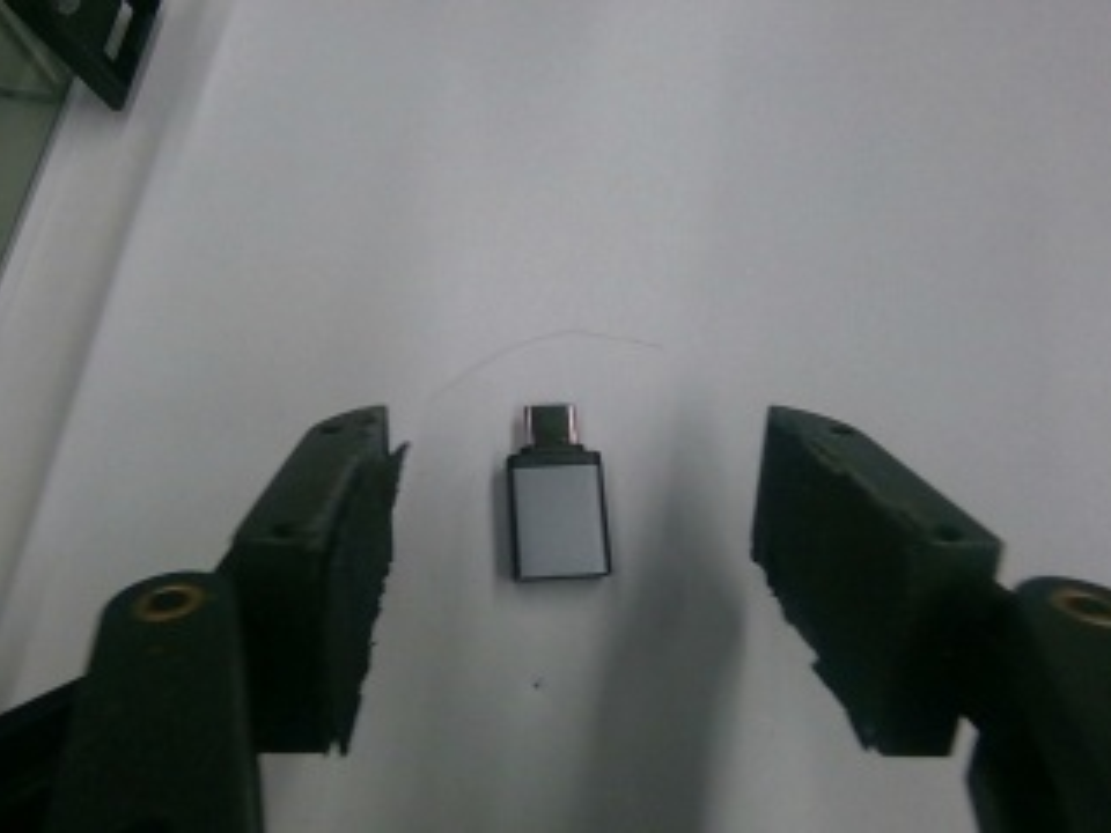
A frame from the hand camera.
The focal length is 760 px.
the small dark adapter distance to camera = 11 centimeters
